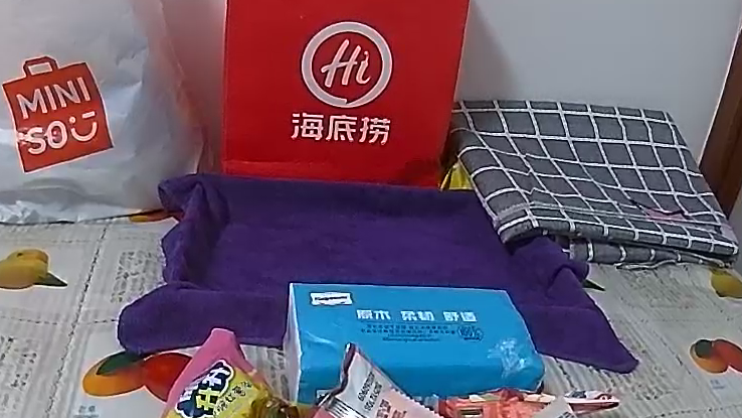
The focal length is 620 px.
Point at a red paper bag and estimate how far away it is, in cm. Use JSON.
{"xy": [343, 39], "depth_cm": 53.4}
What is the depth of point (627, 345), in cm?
49.6
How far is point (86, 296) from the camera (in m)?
0.47
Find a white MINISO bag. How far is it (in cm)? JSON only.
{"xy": [52, 81], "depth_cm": 47.7}
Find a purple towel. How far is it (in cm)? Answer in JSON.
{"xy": [247, 240], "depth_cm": 56.1}
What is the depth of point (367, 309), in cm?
39.2
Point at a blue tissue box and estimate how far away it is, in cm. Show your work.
Location: (437, 339)
Endpoints: (284, 343), (528, 332)
Apparent span = √((528 - 284)² + (343 - 332)²) = 244 px
Physical span ≈ 15.7 cm
Depth = focal length · physical span / apparent span = 620 · 15.7 / 244 = 39.9 cm
